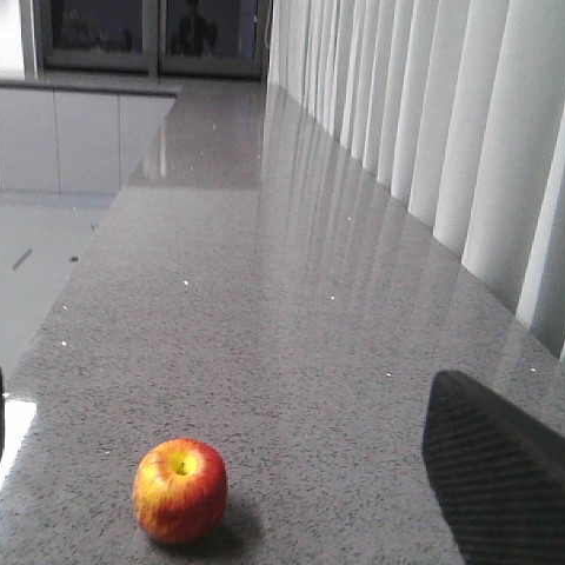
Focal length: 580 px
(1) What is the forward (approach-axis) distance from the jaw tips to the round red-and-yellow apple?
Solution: It's 23.9 cm.
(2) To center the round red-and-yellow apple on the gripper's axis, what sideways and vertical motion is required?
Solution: The move is 2.6 cm to the left and 22.8 cm down.
